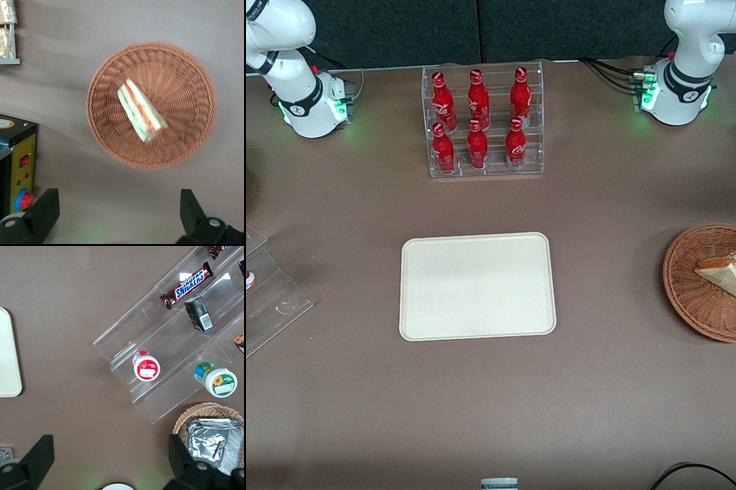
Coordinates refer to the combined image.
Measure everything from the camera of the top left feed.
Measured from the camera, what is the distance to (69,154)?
590 millimetres

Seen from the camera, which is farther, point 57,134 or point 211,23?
point 57,134

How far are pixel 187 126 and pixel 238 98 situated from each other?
13.8 cm

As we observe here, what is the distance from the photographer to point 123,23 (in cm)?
47.0

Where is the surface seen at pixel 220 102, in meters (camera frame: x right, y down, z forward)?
(0.238, -0.047, 0.484)

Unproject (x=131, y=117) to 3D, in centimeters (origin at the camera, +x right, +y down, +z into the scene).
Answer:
(2.1, -1.1, 43.6)

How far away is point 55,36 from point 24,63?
0.348 ft

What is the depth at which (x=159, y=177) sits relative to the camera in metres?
0.57

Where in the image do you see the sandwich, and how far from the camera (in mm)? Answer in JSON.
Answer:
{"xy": [142, 110], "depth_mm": 424}

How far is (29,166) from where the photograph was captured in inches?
22.81

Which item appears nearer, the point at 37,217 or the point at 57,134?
the point at 37,217

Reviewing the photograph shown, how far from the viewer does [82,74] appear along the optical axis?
0.52 meters

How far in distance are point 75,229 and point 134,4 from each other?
26.10 inches

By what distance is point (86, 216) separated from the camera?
64.2cm

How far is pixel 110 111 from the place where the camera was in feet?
1.72

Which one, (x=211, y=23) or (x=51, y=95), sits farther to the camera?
(x=51, y=95)

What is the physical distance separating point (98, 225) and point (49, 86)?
441 mm

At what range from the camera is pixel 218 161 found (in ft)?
1.73
